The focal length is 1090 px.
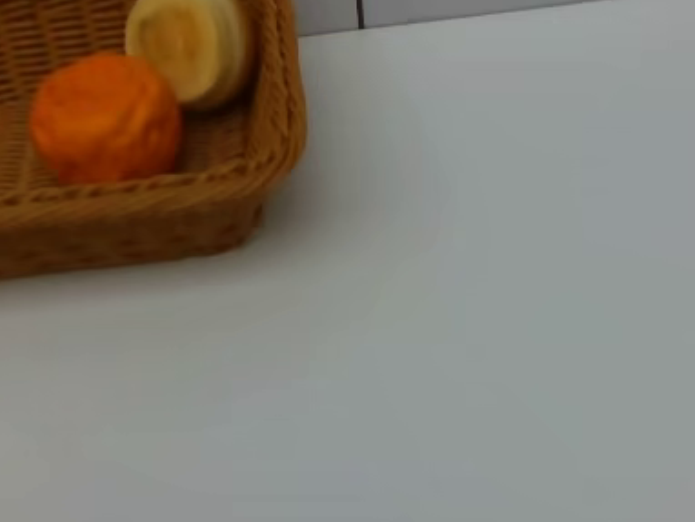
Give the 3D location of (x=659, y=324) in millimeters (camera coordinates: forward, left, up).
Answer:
(493, -140, -29)

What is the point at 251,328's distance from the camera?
0.512 m

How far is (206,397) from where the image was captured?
0.482 metres

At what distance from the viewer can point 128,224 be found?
508mm

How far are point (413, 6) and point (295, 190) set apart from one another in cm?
16.8

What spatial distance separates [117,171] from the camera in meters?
0.536

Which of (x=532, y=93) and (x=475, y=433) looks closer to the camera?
(x=475, y=433)

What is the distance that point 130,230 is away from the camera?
514mm

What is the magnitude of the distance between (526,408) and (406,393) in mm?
52

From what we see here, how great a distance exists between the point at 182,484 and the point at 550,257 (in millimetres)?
208

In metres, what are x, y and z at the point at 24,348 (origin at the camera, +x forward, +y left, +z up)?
(0.513, 0.151, -0.041)

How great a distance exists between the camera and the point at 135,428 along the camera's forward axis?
18.57 inches

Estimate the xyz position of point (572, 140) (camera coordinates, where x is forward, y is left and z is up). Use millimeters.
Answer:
(597, -121, 65)

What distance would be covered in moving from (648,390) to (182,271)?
0.229 meters

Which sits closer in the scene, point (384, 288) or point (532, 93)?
point (384, 288)

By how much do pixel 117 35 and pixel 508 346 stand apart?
0.965 feet

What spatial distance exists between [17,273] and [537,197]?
264 millimetres

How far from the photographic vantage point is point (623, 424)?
1.486ft

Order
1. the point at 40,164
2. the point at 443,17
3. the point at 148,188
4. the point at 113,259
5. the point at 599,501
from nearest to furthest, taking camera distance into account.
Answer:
the point at 599,501
the point at 148,188
the point at 113,259
the point at 40,164
the point at 443,17

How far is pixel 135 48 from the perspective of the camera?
0.589m

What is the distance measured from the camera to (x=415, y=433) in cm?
45.7

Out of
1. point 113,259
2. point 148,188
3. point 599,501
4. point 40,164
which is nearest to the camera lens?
point 599,501

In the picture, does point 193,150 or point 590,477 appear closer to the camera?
point 590,477
